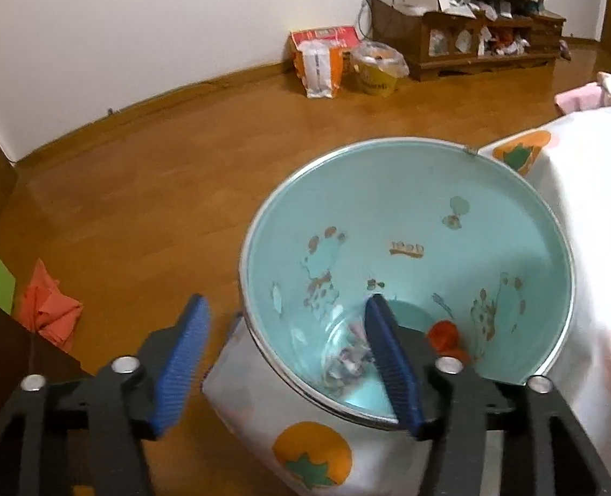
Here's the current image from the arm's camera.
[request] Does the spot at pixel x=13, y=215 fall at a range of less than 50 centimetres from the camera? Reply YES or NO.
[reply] NO.
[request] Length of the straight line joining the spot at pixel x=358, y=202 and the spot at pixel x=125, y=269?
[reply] 952 millimetres.
